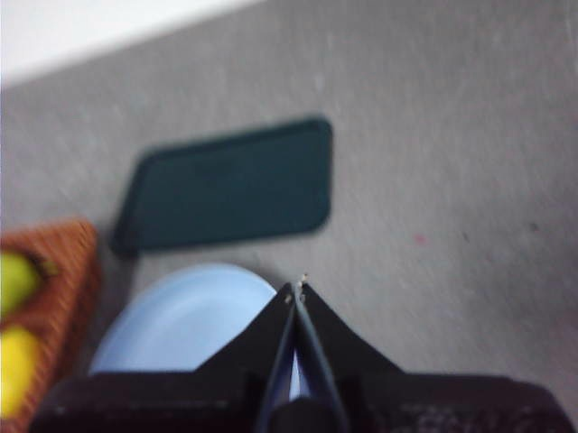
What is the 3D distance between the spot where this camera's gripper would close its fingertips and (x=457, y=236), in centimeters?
27.2

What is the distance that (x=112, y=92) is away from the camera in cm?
66.9

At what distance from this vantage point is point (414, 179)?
1.314 feet

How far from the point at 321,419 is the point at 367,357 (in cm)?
1.7

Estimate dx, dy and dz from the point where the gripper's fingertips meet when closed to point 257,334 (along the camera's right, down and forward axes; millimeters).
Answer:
(-10, -2, -29)

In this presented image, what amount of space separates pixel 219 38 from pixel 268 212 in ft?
1.214

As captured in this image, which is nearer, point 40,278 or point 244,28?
point 40,278

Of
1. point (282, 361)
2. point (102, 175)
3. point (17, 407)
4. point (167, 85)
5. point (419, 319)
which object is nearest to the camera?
point (282, 361)

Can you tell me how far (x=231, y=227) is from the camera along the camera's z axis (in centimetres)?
43.3

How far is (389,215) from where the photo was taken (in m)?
0.389

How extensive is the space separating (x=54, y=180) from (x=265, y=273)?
38.3cm

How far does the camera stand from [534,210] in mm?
347

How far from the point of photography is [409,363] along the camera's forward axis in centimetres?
31.5

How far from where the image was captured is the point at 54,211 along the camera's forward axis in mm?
549

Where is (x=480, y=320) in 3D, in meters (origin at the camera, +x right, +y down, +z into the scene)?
(0.142, 0.082, 0.316)

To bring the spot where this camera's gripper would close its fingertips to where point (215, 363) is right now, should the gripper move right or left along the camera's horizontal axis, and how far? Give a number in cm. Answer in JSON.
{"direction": "left", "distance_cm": 1.7}

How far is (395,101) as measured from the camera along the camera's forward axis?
0.461 m

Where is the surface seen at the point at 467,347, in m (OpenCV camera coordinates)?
(0.129, 0.100, 0.309)

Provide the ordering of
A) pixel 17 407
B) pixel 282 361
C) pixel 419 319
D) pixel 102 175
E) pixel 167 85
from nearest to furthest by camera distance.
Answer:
pixel 282 361
pixel 419 319
pixel 17 407
pixel 102 175
pixel 167 85

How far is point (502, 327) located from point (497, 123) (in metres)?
0.204

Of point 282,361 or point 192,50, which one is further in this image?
point 192,50

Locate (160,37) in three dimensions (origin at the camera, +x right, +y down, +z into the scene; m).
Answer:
(-0.239, -0.314, 0.720)

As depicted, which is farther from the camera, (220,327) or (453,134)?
(453,134)

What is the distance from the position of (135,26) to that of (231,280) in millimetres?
587

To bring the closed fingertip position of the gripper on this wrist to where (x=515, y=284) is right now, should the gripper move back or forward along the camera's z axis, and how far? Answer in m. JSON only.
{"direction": "forward", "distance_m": 0.198}

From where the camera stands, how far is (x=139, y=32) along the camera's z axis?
757 mm

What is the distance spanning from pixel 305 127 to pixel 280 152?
43mm
